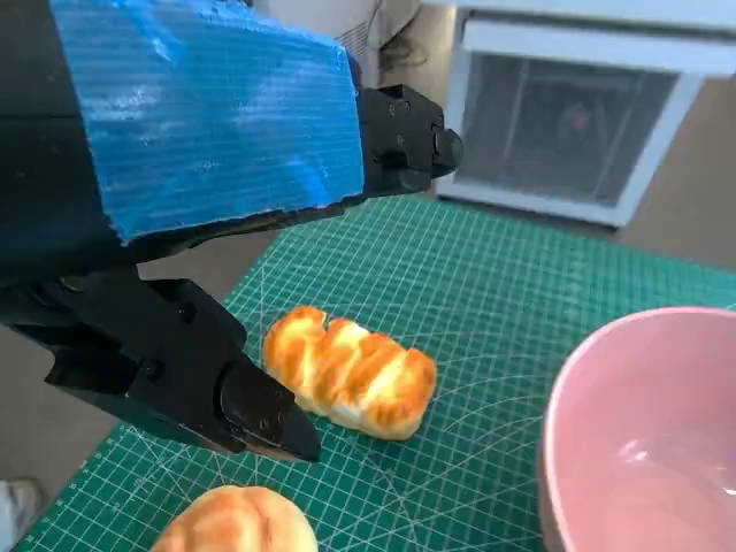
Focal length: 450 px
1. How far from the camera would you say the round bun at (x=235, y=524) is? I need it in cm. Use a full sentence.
From where the picture was taken, the round bun at (x=235, y=524) is about 20.4 centimetres away.
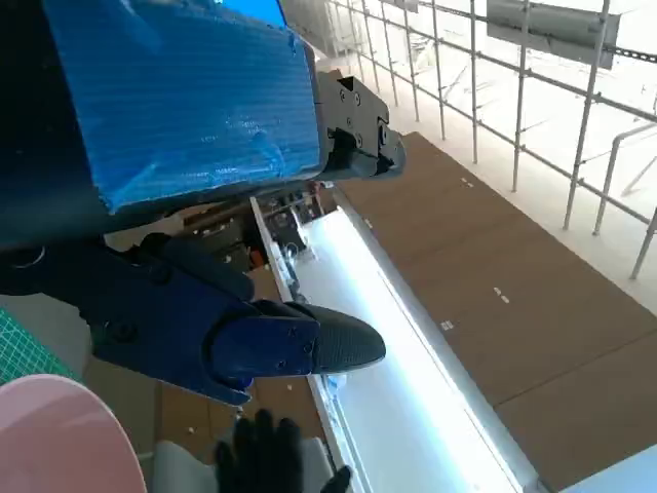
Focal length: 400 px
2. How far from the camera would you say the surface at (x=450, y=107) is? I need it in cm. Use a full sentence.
From where the picture was taken, the surface at (x=450, y=107) is about 381.5 centimetres away.
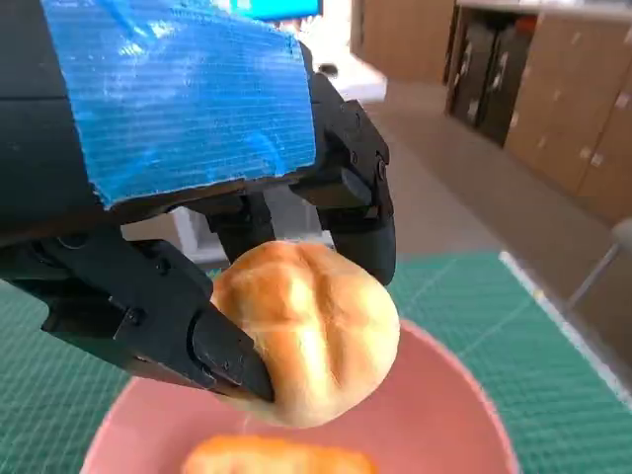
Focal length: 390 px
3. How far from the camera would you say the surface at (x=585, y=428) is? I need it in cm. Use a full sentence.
From where the picture was taken, the surface at (x=585, y=428) is about 28.0 centimetres away.
